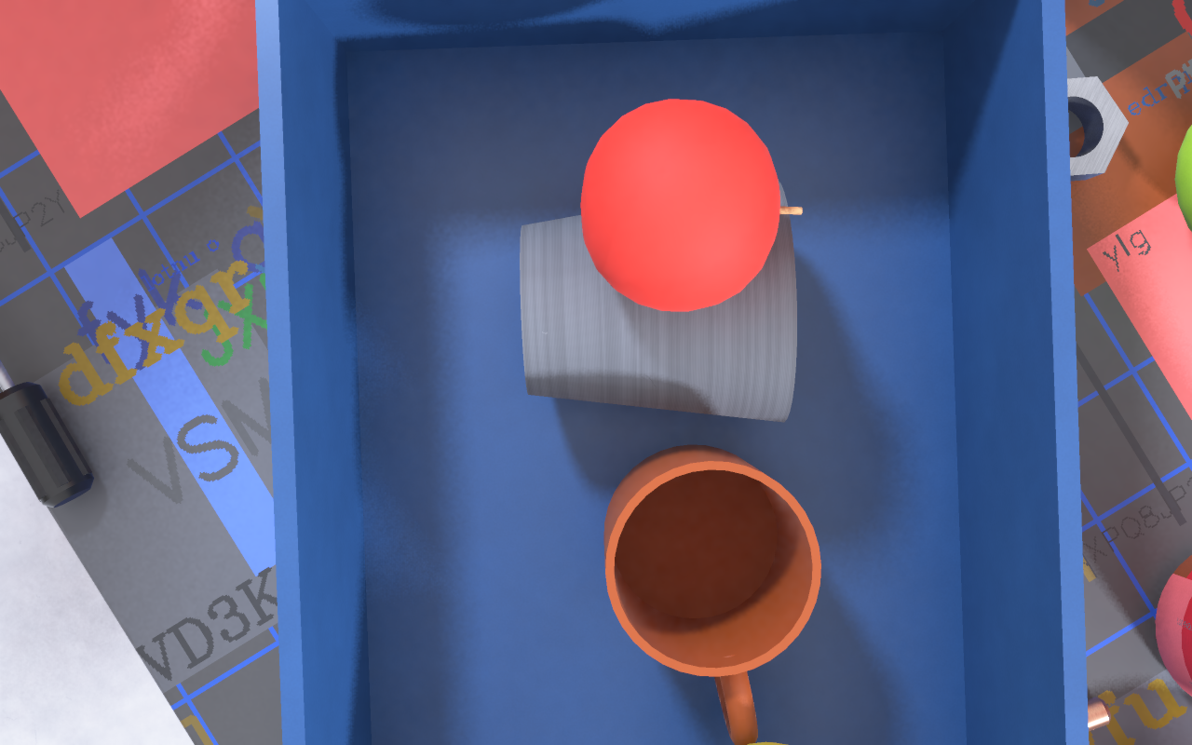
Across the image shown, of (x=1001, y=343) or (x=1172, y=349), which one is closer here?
(x=1001, y=343)

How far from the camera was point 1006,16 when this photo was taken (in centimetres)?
45.5

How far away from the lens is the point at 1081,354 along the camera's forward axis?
54.0 cm

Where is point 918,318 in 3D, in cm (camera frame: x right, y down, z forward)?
(13.3, -2.2, 53.7)

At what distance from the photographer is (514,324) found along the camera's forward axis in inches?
21.13

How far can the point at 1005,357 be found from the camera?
0.47 m

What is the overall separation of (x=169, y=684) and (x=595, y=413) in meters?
0.21

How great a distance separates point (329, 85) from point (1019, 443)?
0.29 m

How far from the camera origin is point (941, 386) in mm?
537

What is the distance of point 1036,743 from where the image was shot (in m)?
0.45

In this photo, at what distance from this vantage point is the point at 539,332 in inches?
18.11

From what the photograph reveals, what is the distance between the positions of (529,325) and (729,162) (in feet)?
0.34

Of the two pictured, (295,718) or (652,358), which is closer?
(295,718)

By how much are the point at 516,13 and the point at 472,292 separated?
11.5 cm

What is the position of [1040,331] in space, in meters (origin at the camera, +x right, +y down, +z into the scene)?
(0.147, -0.014, 0.431)

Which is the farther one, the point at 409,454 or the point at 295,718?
the point at 409,454

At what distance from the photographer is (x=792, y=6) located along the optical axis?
0.49m
